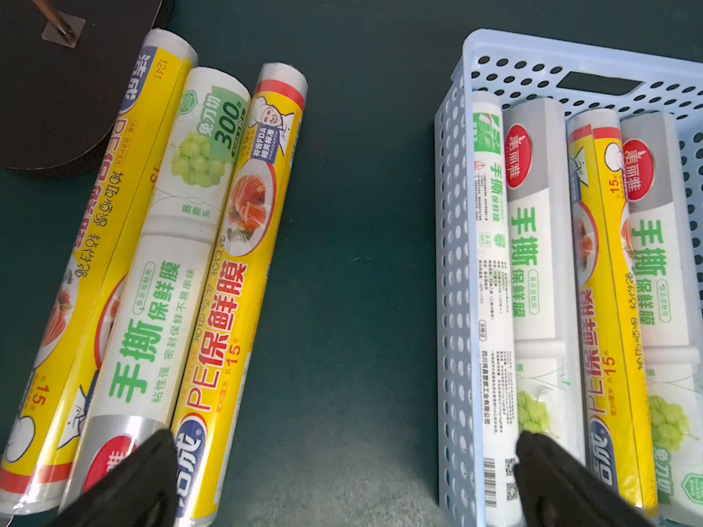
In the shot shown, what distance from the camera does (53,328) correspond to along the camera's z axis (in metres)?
0.223

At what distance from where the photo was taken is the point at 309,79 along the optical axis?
316 mm

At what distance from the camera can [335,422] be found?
10.79 inches

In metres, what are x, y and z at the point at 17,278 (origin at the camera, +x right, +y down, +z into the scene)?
(-0.245, 0.010, 0.259)

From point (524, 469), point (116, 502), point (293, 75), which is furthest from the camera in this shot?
point (293, 75)

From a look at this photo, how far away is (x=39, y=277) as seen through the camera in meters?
0.261

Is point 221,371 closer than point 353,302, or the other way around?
point 221,371

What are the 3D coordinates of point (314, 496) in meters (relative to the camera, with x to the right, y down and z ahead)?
(-0.027, 0.160, 0.264)

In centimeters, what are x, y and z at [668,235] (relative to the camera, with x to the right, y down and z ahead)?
(25.5, -2.2, 28.4)

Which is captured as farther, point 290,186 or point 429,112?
point 429,112

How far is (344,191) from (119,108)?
0.177 meters

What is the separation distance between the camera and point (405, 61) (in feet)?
1.094

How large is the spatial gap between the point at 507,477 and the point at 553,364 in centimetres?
7.9

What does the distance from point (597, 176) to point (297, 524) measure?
1.140 feet

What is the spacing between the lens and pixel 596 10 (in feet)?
1.235

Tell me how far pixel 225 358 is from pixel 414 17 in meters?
0.338

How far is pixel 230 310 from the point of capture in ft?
0.778

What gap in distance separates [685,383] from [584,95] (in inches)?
8.81

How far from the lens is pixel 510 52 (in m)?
0.256

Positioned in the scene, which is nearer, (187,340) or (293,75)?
(187,340)

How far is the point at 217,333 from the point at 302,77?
194 millimetres

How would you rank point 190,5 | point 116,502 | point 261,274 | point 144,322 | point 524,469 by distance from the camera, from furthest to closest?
point 190,5 → point 261,274 → point 144,322 → point 524,469 → point 116,502

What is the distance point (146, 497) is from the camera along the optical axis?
82 millimetres
